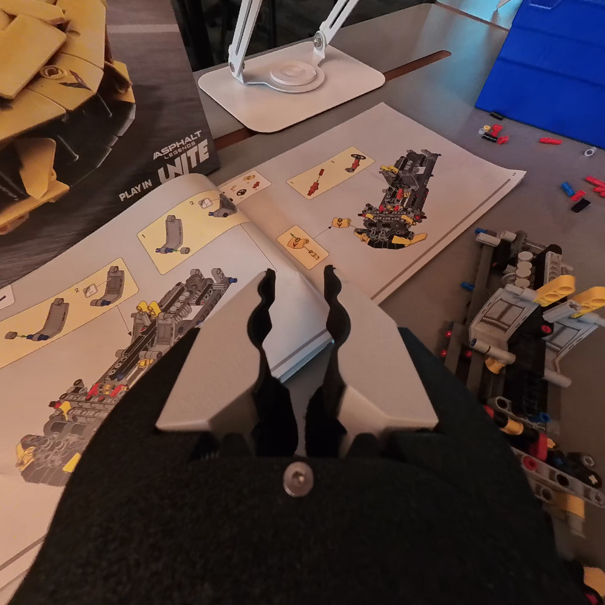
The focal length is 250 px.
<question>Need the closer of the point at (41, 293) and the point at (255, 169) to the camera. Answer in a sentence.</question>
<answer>Between the point at (41, 293) and the point at (255, 169), the one closer to the camera is the point at (41, 293).</answer>
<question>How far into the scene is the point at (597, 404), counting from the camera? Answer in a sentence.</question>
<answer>The point at (597, 404) has a depth from the camera of 16.9 cm.</answer>
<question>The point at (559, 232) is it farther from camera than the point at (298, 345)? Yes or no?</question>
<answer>yes</answer>
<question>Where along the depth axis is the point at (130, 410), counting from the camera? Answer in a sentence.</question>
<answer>The distance from the camera to the point at (130, 410) is 6.6 cm.</answer>
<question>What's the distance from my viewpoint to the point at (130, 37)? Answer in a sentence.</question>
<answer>In this image, the depth of the point at (130, 37) is roughly 16.2 cm.</answer>
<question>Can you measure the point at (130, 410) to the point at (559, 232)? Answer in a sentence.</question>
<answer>Measured point to point, the point at (130, 410) and the point at (559, 232) are 34.7 cm apart.</answer>
